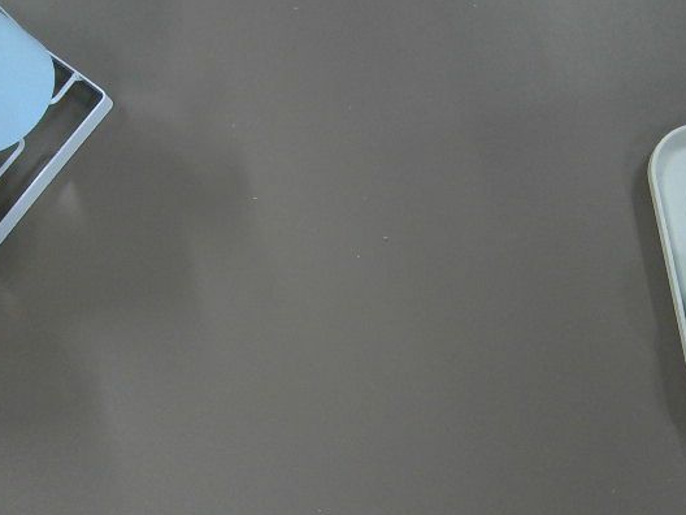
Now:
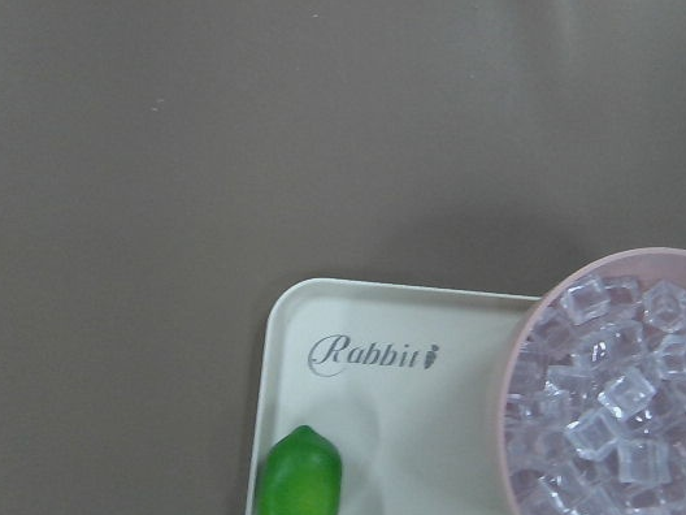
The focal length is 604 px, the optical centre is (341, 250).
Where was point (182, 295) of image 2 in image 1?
[555, 171]
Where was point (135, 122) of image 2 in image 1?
[463, 23]
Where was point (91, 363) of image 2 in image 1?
[493, 249]
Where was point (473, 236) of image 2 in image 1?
out of view
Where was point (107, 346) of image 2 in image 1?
[502, 231]
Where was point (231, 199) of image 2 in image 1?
[572, 74]
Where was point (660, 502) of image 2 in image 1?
out of view
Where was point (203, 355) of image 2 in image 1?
[591, 222]
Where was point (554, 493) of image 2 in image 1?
out of view
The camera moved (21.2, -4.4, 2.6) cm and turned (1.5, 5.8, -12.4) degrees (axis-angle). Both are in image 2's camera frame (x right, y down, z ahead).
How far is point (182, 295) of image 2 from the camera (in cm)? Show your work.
Match in image 1: (555, 171)
Lens distortion: small
With the camera's turn undone = (555, 171) rotated by (-1.5, -5.8, 12.4) degrees = (498, 229)
Parallax in x = 498 - 182 = 316 px
Pixels from centre = 498 - 341 = 157 px
Depth = (focal length × move right - pixels from centre × move ahead) / parallax = (604 × 21.2 - 157 × 2.6) / 316 = (12804.8 - 408.2) / 316 = 12396.6 / 316 = 39.2 cm
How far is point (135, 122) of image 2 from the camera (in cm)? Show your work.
Match in image 1: (463, 23)
Lens distortion: small
With the camera's turn undone = (463, 23) rotated by (-1.5, -5.8, 12.4) degrees = (443, 69)
Parallax in x = 443 - 135 = 308 px
Pixels from centre = 443 - 341 = 102 px
Depth = (focal length × move right - pixels from centre × move ahead) / parallax = (604 × 21.2 - 102 × 2.6) / 308 = (12804.8 - 265.2) / 308 = 12539.6 / 308 = 40.7 cm
